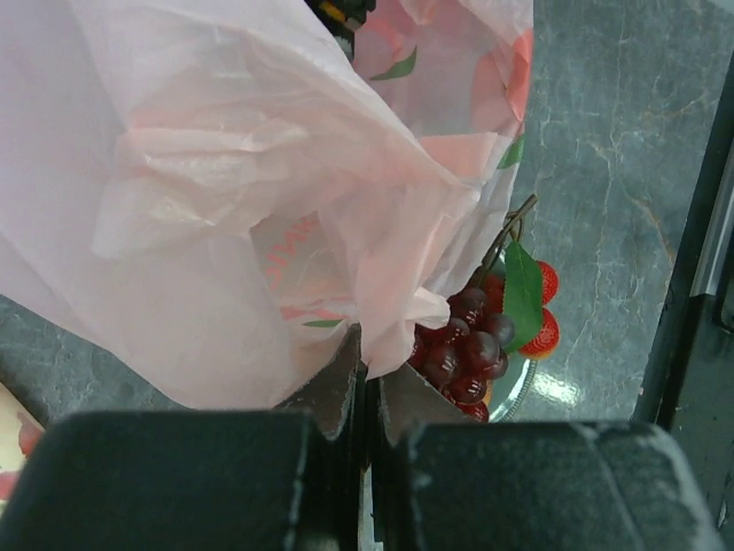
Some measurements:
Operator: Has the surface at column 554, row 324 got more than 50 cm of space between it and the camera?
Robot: No.
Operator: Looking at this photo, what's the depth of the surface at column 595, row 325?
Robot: 41.0 cm.
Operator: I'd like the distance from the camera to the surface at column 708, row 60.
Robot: It's about 49.1 cm away.
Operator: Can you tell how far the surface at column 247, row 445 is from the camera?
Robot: 3.2 cm.
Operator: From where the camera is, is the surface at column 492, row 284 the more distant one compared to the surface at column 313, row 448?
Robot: Yes.
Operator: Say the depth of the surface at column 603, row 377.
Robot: 40.2 cm, roughly.
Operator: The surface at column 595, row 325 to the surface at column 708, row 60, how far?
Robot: Around 33.9 cm.
